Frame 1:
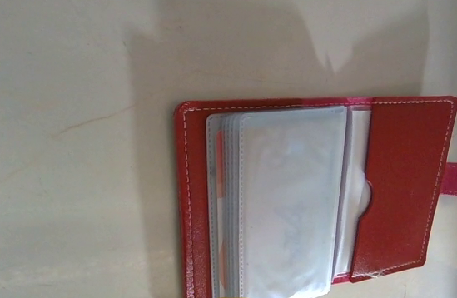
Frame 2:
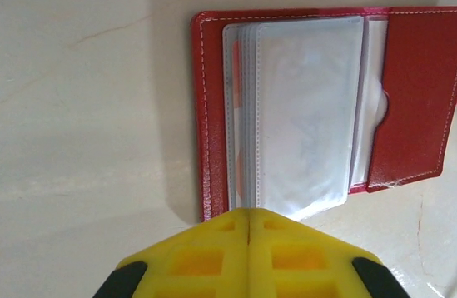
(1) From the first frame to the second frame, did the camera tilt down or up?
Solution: Down
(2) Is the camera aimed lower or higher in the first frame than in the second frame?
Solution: Higher
